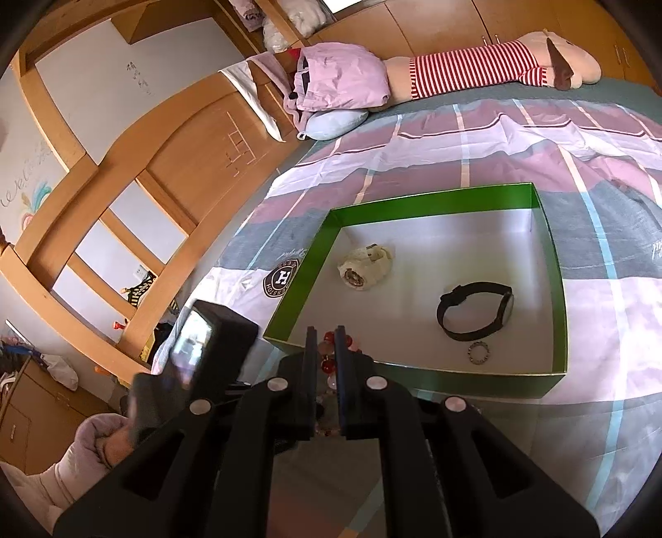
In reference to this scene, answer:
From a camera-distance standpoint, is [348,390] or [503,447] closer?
[503,447]

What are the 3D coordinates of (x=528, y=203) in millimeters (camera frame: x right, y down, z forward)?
(224, -74, 211)

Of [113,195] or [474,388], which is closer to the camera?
[474,388]

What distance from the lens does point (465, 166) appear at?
380 mm

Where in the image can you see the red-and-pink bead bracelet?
[329, 356]

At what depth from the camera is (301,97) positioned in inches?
29.64

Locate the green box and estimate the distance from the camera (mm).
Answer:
(414, 375), 173 mm

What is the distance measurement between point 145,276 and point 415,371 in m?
1.778

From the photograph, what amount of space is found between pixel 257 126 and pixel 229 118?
0.116 metres

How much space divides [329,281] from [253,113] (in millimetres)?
733

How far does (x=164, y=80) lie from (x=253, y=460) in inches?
87.75

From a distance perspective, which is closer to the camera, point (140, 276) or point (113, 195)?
point (113, 195)

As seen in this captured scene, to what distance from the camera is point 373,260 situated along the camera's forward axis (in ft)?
0.997

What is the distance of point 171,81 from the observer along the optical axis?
4.086 feet

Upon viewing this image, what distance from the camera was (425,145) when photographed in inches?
19.38

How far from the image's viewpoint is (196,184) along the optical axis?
0.622 metres

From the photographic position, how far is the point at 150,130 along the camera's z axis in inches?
19.16

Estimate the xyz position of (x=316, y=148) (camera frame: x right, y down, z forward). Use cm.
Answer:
(-3.7, -42.1, 81.0)

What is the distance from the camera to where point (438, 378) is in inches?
6.36
